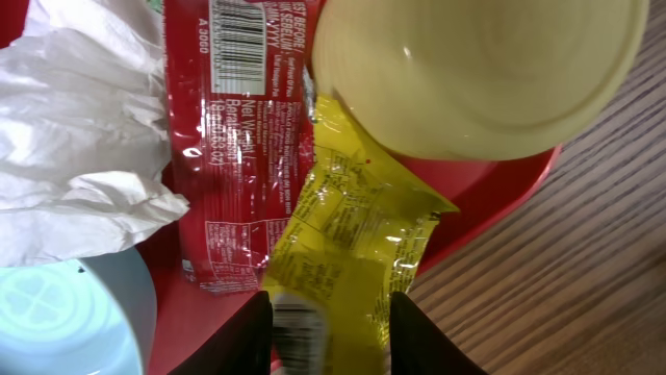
depth reading for the spot at pixel column 494, row 83: 2.5 inches
depth to the spot at pixel column 190, row 80: 4.1 inches
camera range to the spot at pixel column 279, row 61: 4.4 inches
the spot at pixel column 186, row 295 vs the spot at pixel column 80, row 172 depth delta: 2.6 inches
